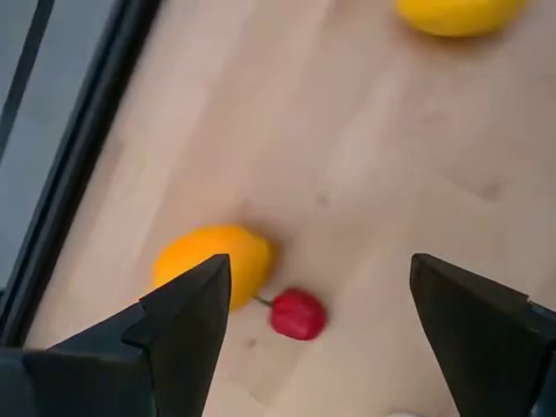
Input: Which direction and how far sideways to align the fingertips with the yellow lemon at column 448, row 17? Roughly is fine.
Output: 3 in to the right
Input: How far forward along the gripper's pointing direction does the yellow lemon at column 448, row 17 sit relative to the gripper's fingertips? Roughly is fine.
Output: 4 in
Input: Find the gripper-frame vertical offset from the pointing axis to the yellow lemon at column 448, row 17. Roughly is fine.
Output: 3 in up
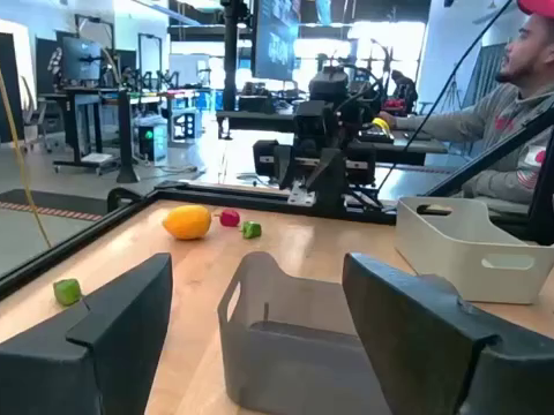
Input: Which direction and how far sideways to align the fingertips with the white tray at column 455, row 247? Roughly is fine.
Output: 10 in to the right
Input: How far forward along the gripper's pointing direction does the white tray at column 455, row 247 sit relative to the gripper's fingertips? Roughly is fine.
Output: 12 in
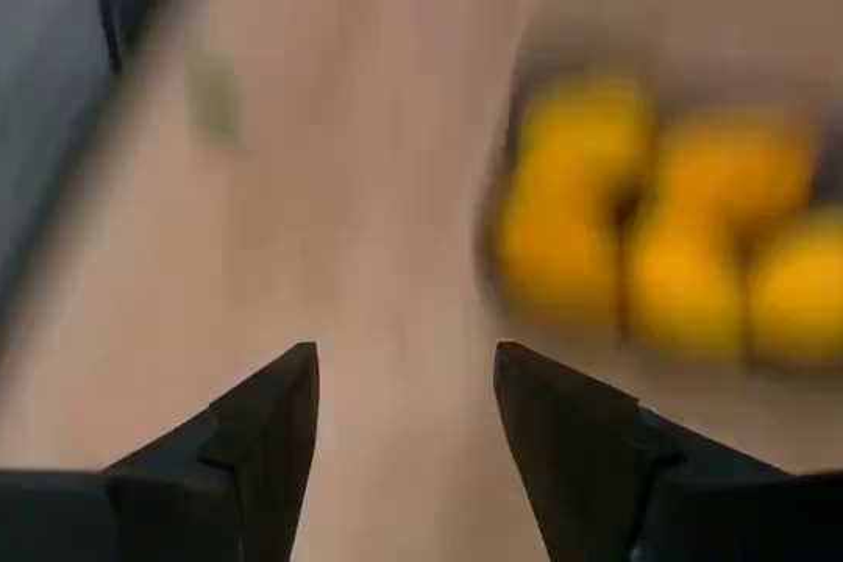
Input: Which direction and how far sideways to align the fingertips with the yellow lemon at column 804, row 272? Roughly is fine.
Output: 7 in to the right
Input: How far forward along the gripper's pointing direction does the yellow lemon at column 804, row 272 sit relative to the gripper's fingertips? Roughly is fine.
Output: 4 in
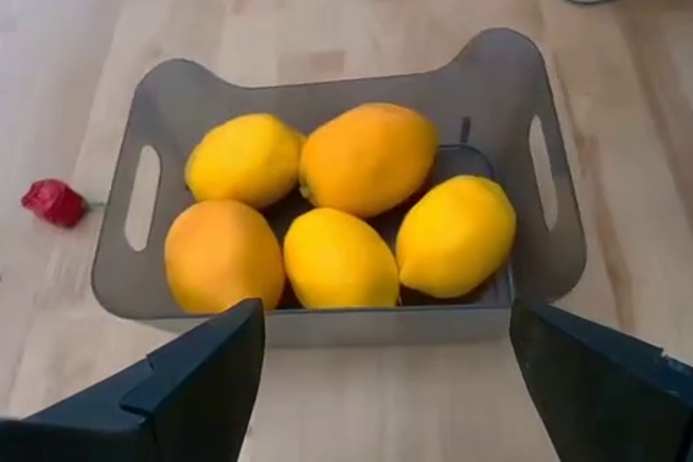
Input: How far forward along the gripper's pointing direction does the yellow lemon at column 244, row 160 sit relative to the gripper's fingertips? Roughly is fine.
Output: 6 in
